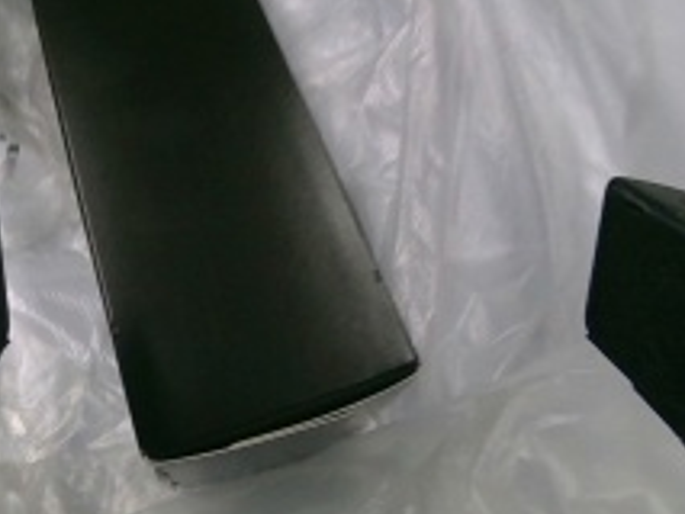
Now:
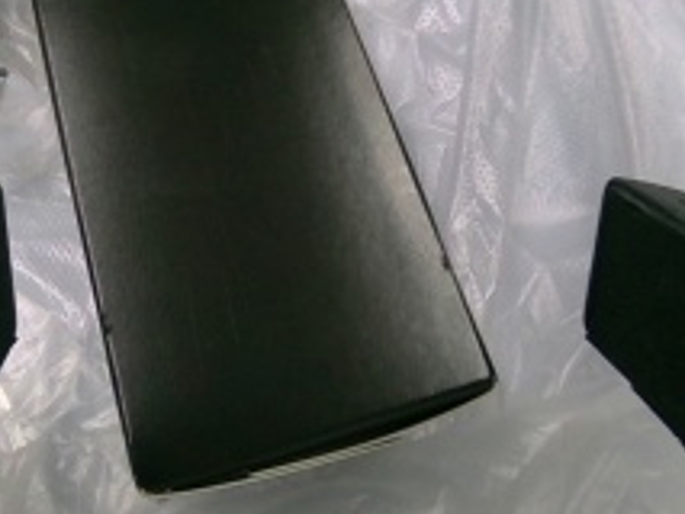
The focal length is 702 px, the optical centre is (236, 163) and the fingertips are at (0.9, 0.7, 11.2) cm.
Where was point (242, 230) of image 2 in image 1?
[219, 257]
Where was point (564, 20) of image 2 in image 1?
[483, 93]
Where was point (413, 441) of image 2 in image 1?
[366, 432]
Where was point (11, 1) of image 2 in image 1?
[22, 88]
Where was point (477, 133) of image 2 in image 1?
[414, 185]
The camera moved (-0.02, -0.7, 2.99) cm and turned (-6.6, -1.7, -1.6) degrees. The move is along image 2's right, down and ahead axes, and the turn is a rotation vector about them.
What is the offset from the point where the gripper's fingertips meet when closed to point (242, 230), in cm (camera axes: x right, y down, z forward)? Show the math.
Match in image 1: (219, 257)
Lens distortion: small
Without the rotation = (219, 257) rotated by (6.6, 1.7, 1.6) degrees = (238, 175)
Disparity in y = 175 - 230 = -55 px
Pixels from centre = 175 - 163 = 12 px
Depth = (focal length * move down - pixels from centre * move ahead) / disparity = (702 * (-0.7) - 12 * 2.99) / (-55) = (-491.4 - 35.88) / (-55) = -527.28 / (-55) = 9.6 cm
Right of the camera = (x - centre x) * depth / focal length = (242 - 236) * 9.6 / 702 = 0.1 cm
Down from the camera = (y - centre y) * depth / focal length = (230 - 163) * 9.6 / 702 = 0.9 cm
Offset = (right, down, depth) - fingertips = (0.1, 0.9, 9.6) - (0.9, 0.7, 11.2) = (-0.8, 0.2, -1.6) cm
Between the fingers? yes
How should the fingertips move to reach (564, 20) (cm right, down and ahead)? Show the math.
Match in image 1: (483, 93)
Lens distortion: small
Without the rotation = (483, 93) rotated by (6.6, 1.7, 1.6) degrees = (514, 16)
Disparity in x = 514 - 564 = -50 px
Pixels from centre = 514 - 236 = 278 px
Depth = (focal length * move right - pixels from centre * move ahead) / disparity = (702 * (-0.02) - 278 * 2.99) / (-50) = (-14.04 - 831.22) / (-50) = -845.26 / (-50) = 16.9 cm
Right of the camera = (x - centre x) * depth / focal length = (564 - 236) * 16.9 / 702 = 7.9 cm
Down from the camera = (y - centre y) * depth / focal length = (20 - 163) * 16.9 / 702 = -3.4 cm
Offset = (right, down, depth) - fingertips = (7.9, -3.4, 16.9) - (0.9, 0.7, 11.2) = (7.0, -4.1, 5.7) cm
Between the fingers? no
